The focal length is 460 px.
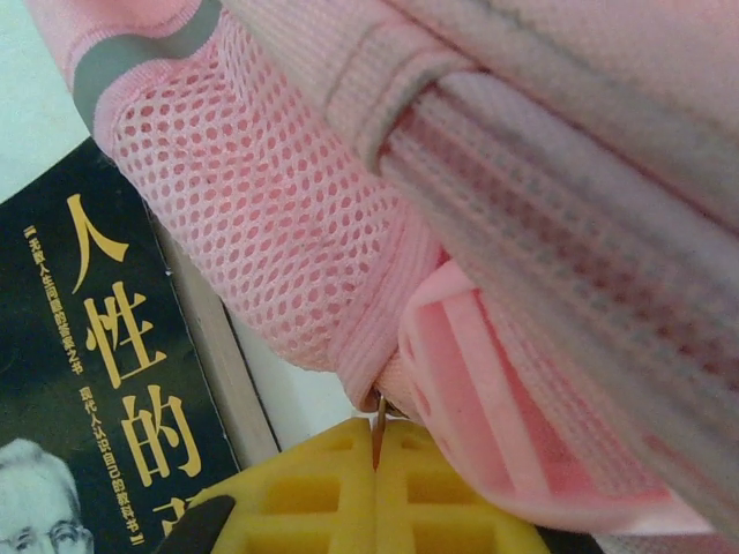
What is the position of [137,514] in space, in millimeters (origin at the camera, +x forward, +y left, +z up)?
(169, 88, -90)

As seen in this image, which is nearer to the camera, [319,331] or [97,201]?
[319,331]

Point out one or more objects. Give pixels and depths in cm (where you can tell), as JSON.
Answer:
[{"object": "black book", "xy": [104, 381], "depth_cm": 17.3}, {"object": "mesh pocket", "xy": [254, 231]}]

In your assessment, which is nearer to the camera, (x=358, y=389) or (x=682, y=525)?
(x=682, y=525)

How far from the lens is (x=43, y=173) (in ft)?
0.591

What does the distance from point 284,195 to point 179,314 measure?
105 millimetres

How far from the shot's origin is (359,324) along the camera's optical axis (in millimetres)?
75

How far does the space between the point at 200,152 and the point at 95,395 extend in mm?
140

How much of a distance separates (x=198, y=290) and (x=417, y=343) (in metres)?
0.121

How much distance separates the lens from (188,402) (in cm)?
16.3

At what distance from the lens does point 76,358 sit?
0.582 feet

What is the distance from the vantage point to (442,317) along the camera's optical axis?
64mm

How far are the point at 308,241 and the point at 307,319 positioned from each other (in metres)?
0.013

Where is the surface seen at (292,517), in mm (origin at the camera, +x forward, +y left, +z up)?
(59, 10, -32)

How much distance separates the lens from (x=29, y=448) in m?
0.184

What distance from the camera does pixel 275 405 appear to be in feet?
0.539

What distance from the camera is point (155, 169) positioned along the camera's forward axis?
0.079 m

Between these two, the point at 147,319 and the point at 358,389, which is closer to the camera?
the point at 358,389
